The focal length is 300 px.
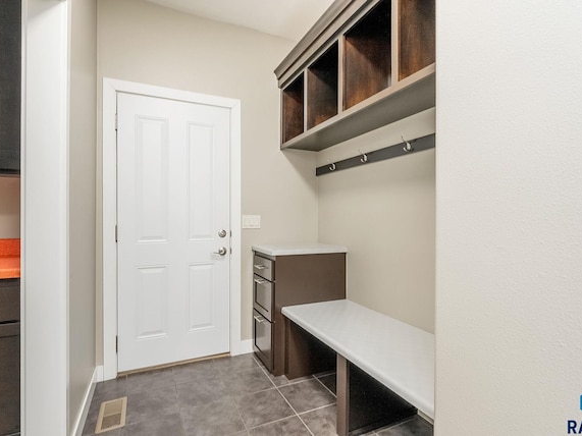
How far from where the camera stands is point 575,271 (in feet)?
2.13

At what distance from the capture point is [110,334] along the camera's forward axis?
2168 mm

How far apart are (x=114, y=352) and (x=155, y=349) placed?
0.28 m

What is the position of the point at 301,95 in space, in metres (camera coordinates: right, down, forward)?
(0.09, -1.13, 2.73)

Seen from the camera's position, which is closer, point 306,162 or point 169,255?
point 169,255

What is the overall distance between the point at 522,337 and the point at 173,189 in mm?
2274

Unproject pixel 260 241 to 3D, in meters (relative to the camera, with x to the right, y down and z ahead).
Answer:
(-0.28, 0.22, 2.66)

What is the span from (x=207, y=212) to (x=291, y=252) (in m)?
0.81

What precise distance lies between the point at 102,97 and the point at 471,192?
2432 mm

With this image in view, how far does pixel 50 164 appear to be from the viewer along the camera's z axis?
1312mm

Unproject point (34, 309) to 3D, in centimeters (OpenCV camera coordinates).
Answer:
(-114, 40, 129)

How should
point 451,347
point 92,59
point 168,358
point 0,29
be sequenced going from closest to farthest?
point 451,347 < point 0,29 < point 92,59 < point 168,358

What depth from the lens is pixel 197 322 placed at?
2433 millimetres

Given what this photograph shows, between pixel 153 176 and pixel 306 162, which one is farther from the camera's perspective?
pixel 306 162

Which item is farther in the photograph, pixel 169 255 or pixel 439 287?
pixel 169 255

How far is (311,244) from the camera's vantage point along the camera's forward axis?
8.52 feet

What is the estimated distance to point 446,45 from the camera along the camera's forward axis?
37.2 inches

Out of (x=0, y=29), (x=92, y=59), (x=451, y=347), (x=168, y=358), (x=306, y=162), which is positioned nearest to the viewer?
(x=451, y=347)

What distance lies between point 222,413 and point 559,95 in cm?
209

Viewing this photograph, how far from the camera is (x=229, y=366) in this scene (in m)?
2.35

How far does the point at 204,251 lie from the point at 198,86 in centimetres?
137

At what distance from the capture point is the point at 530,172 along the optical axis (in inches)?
28.6

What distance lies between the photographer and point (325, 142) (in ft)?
8.23
